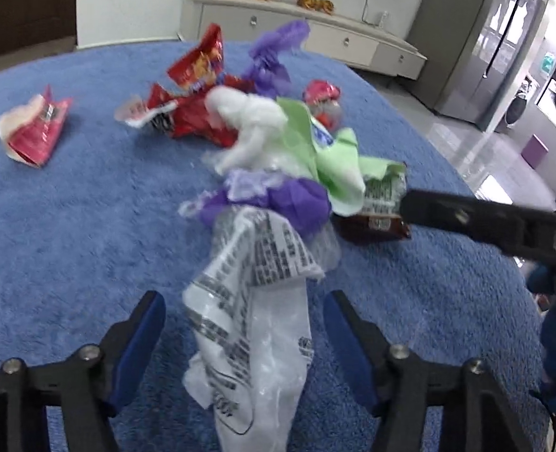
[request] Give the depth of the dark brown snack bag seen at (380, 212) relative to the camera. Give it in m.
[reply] 0.159 meters
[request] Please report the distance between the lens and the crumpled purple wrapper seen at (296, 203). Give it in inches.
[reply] 5.0 inches
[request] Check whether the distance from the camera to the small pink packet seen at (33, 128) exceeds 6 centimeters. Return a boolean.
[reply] true
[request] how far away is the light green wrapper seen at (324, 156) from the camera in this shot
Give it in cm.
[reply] 16.0 centimeters
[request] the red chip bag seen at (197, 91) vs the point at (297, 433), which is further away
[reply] the red chip bag seen at (197, 91)
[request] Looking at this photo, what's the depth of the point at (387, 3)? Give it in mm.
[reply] 1591 millimeters
